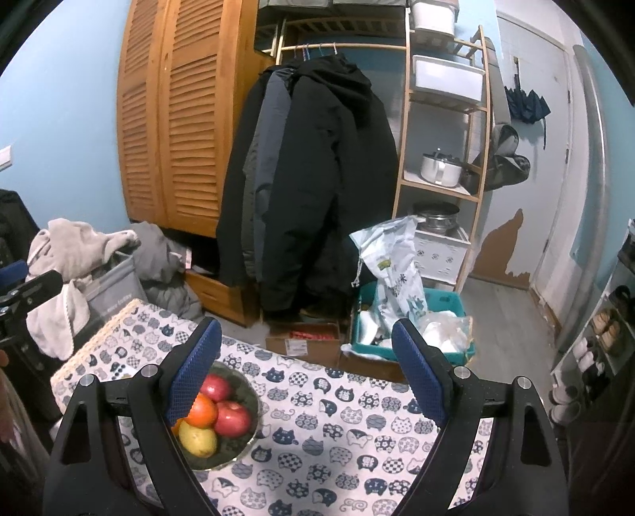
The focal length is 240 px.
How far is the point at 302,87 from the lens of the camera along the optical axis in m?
0.531

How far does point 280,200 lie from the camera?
602 millimetres

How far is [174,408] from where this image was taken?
2.39 inches

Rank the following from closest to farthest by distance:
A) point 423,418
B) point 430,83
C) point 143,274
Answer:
point 423,418
point 430,83
point 143,274

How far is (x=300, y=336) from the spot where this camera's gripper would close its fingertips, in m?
0.816

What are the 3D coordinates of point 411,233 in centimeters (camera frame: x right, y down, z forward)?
(29.8, -6.6, 65.2)

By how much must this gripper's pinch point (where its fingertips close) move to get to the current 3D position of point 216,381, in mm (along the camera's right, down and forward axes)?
(-167, 192, 257)

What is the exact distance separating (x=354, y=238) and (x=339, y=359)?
1.552ft

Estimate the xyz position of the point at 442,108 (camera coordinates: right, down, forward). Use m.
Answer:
(0.560, -0.613, 0.765)

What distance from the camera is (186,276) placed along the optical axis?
103.3cm

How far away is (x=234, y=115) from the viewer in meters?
0.629

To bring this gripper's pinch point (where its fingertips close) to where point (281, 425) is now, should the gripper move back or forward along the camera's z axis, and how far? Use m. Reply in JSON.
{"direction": "forward", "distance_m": 0.226}

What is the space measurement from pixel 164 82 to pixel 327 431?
3.813 feet

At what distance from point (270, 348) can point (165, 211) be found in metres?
0.708

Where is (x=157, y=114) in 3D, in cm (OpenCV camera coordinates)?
(-58.7, -55.6, 70.7)

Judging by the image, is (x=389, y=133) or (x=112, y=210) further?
(x=112, y=210)

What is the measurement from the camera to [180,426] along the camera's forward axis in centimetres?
30.0

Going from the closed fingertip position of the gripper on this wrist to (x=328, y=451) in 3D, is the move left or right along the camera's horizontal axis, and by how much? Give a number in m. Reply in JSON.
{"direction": "right", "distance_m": 0.036}

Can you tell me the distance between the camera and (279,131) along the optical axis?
583mm

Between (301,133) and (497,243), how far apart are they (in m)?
1.541

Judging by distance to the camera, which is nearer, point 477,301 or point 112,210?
point 112,210

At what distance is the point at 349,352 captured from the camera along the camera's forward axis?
1.960ft

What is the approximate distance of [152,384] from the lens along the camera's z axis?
0.060 meters

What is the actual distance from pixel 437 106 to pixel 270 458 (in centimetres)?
120.3

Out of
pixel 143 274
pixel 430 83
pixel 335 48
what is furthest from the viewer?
pixel 143 274

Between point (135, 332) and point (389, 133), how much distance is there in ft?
3.474

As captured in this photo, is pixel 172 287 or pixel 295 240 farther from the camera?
pixel 172 287
